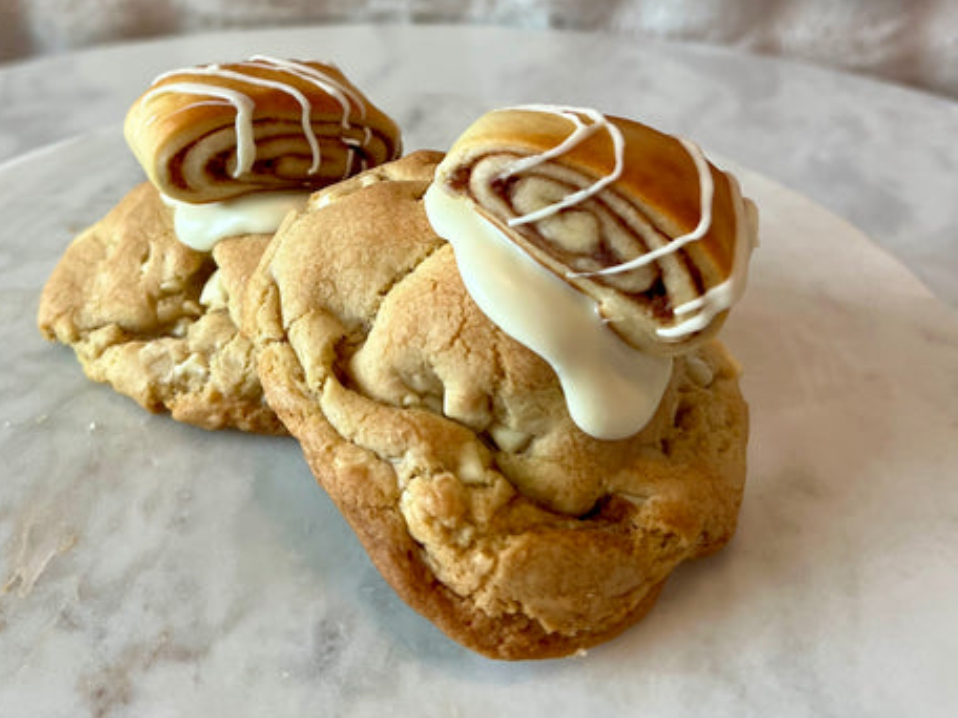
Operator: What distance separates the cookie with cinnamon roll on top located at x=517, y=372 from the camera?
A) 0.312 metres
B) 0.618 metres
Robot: A
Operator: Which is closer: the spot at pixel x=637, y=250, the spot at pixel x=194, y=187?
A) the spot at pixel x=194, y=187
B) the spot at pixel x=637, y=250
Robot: B
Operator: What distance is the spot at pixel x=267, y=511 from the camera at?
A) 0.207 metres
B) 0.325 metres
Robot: B
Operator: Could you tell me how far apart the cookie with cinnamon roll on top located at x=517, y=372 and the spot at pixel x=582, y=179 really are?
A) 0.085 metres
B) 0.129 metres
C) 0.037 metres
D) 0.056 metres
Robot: C
